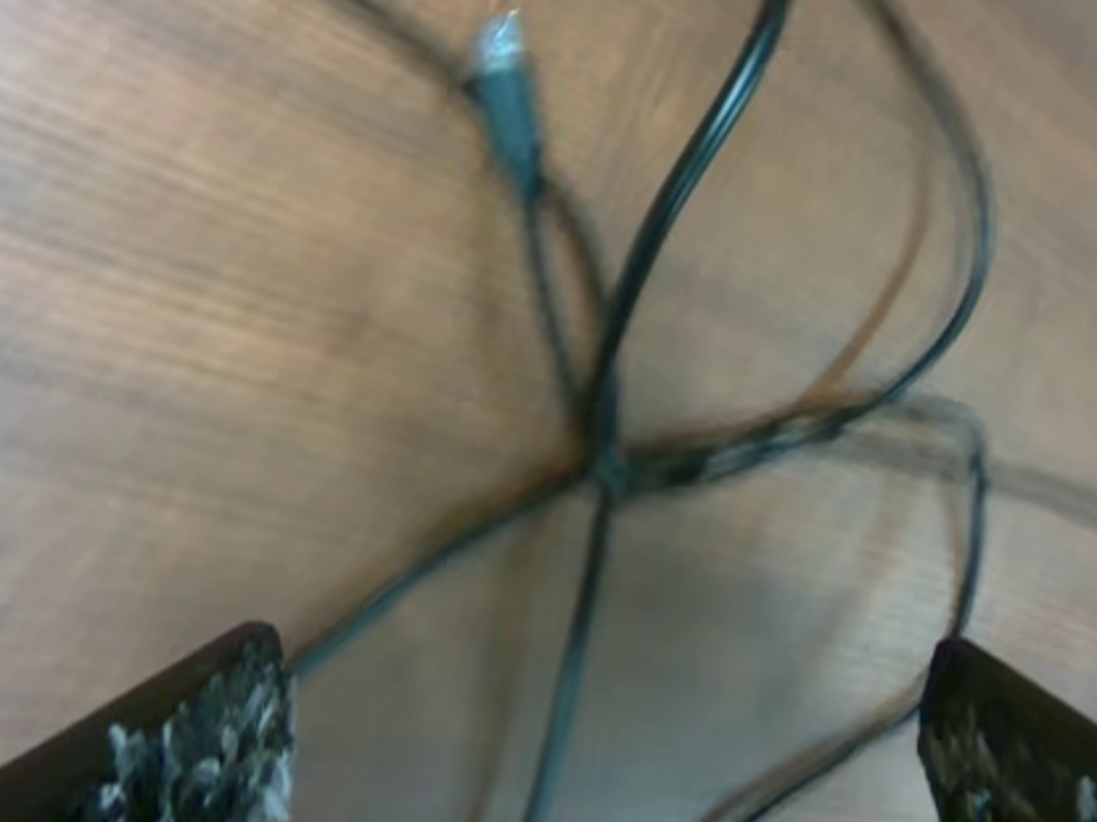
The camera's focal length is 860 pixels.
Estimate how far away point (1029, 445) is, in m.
0.247
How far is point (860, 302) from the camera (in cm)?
20.8
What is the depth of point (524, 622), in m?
0.176
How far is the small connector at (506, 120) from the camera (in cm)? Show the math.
Real size ≈ 3.3 cm
Edges: (490, 20), (520, 200)
Size in pixels = √((520 − 490)² + (200 − 20)²) = 182 px
Depth = focal length × real size ÷ size in pixels = 860 × 3.3 ÷ 182 = 15.6 cm
